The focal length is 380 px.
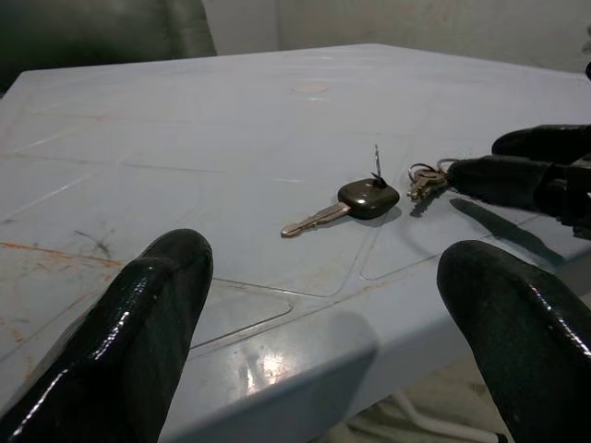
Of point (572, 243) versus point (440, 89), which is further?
point (440, 89)

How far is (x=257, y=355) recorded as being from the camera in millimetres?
144

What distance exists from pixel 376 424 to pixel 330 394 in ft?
2.76

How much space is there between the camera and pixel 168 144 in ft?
1.15

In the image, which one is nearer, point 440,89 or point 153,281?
point 153,281

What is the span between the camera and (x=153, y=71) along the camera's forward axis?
690 mm

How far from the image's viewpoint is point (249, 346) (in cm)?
14.7

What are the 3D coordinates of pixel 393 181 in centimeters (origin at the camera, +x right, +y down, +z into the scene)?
(6.5, -2.5, 26.9)

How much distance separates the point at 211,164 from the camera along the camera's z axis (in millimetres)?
307

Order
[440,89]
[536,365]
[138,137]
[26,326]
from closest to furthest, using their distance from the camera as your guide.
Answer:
[536,365], [26,326], [138,137], [440,89]

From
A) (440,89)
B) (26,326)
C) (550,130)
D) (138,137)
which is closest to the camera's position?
(26,326)

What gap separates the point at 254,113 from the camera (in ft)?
1.43

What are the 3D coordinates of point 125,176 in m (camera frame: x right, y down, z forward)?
(-0.137, -0.031, 0.291)

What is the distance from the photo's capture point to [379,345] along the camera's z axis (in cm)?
14.8

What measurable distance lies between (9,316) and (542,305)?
199 mm

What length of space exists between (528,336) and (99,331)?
2.92 inches

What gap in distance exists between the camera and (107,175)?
29.4 cm

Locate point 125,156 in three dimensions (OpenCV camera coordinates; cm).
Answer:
(-15.5, -5.3, 32.8)

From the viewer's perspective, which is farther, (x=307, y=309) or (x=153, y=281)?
(x=307, y=309)

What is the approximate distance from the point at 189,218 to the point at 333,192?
96 mm

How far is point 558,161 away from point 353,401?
0.19m

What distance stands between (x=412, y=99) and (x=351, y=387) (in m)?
0.40

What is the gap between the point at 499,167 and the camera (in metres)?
0.21
